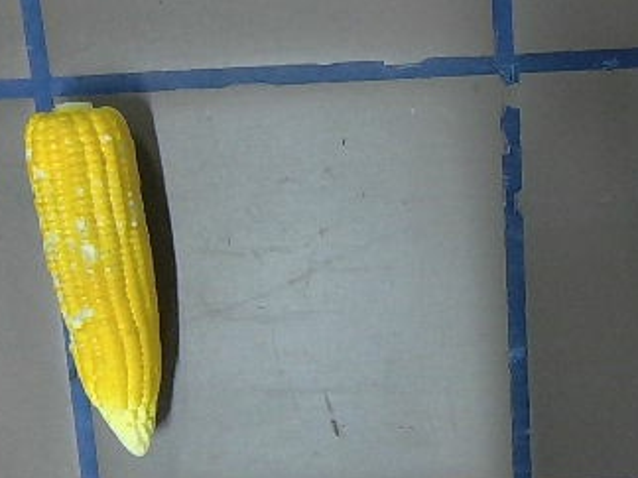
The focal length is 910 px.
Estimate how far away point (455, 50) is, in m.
0.468
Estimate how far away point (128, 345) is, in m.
0.455
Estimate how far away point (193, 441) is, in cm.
50.9
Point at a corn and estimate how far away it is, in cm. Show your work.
Pixel: (81, 162)
Edge pixels: (71, 105), (134, 453)
Size in the image = √((134 − 71)² + (453 − 105)²) = 354 px
True size ≈ 18.4 cm
Depth = focal length × true size / size in the image = 910 × 18.4 / 354 = 47.3 cm
